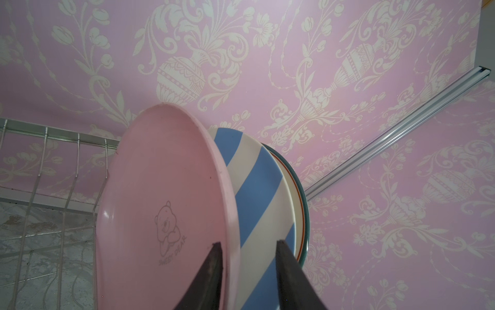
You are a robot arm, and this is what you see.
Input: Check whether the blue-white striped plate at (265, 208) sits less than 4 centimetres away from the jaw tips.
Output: No
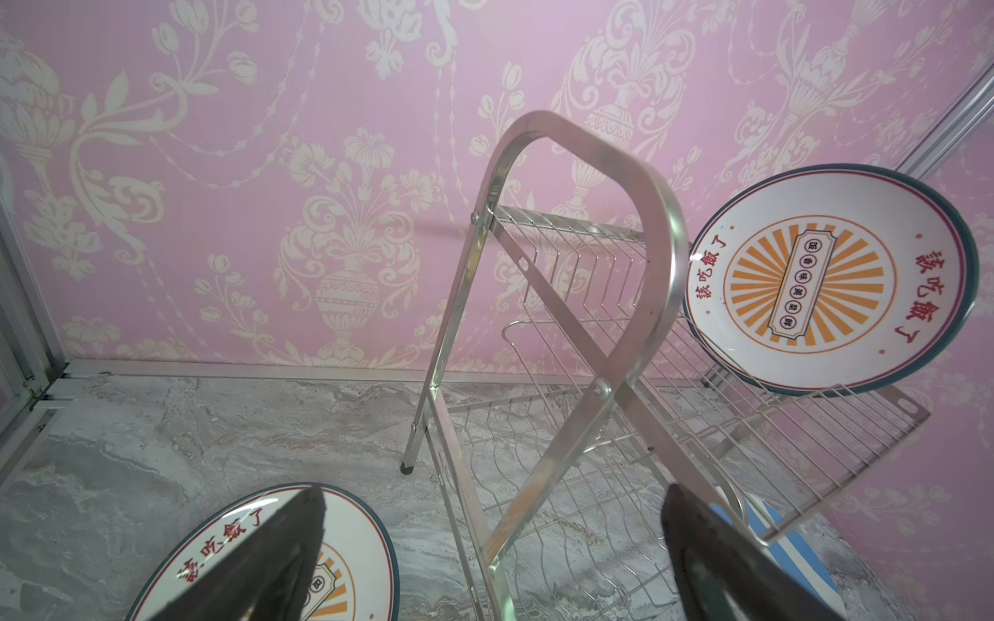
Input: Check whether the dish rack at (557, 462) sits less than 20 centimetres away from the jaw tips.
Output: Yes
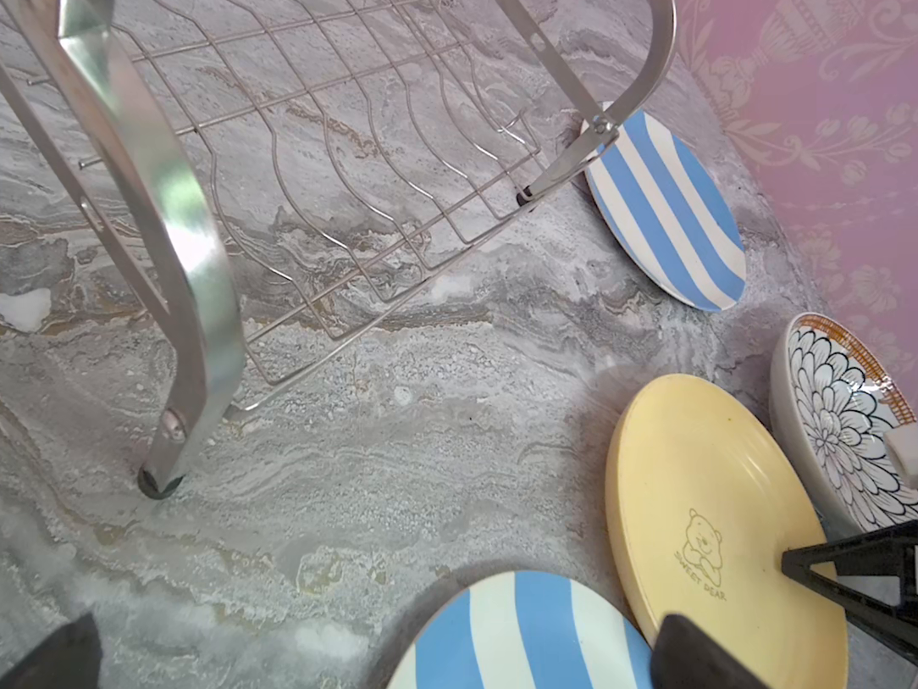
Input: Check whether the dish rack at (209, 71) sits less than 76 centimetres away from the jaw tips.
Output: Yes
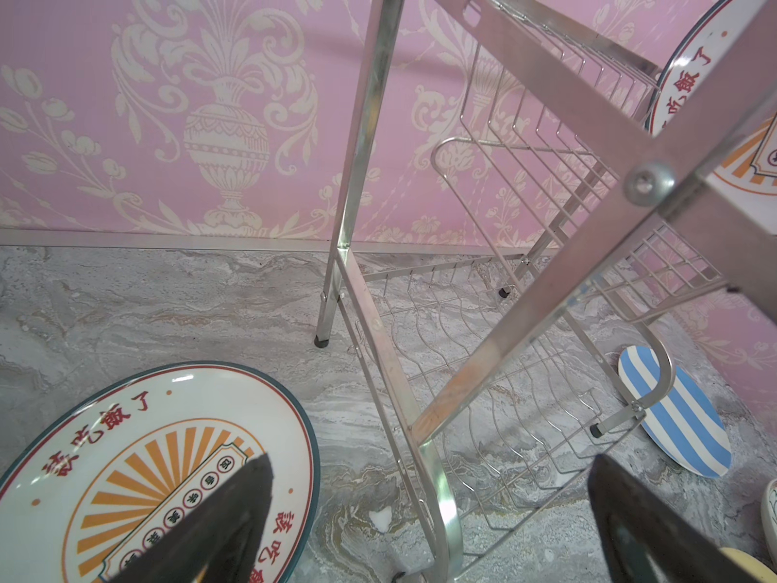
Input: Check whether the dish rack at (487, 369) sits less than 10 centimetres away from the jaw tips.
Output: Yes
